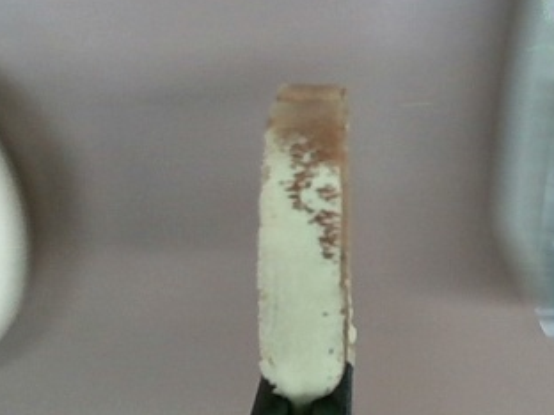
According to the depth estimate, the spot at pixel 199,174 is 548mm from the camera.
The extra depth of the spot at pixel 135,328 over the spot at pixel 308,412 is 450mm.
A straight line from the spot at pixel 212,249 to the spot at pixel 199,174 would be 62mm long.
